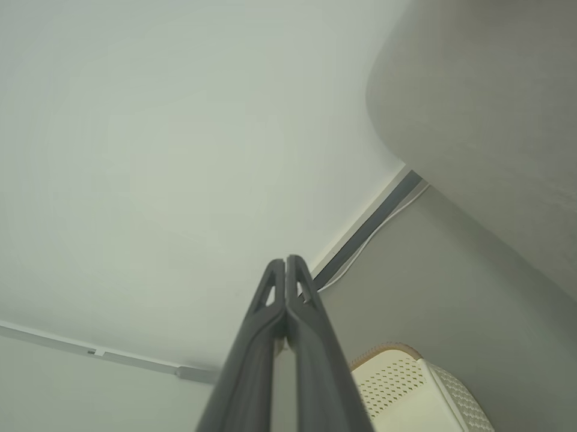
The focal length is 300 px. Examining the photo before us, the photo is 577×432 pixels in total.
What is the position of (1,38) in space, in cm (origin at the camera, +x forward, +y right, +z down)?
(47.7, -47.7, -29.8)

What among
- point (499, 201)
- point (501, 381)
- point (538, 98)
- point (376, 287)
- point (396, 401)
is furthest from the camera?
point (376, 287)

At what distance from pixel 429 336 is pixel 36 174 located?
0.86 m

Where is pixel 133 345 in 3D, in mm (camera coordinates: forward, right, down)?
(910, -503, 420)

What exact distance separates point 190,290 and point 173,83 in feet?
1.78

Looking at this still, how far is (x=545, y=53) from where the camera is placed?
19.7cm

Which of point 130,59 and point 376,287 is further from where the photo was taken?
point 376,287

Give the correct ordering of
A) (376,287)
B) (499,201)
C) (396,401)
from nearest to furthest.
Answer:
(499,201)
(396,401)
(376,287)

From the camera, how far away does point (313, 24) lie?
1.840 ft

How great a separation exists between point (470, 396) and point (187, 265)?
0.68 m

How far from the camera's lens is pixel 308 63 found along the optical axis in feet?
1.95

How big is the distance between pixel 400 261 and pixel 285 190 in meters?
0.33

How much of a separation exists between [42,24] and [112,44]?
0.356ft

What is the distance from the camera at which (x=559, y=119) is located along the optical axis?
17.8cm

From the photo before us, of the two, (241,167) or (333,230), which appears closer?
(241,167)

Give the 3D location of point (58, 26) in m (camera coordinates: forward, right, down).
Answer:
(0.488, -0.381, -0.316)

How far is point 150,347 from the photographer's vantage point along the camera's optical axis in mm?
931

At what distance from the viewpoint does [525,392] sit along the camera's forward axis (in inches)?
15.46

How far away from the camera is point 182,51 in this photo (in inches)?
21.41

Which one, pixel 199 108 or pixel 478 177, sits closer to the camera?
pixel 478 177

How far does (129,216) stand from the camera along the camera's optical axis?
0.69 m

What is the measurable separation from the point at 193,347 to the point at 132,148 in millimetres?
689

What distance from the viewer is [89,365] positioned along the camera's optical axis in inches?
32.25
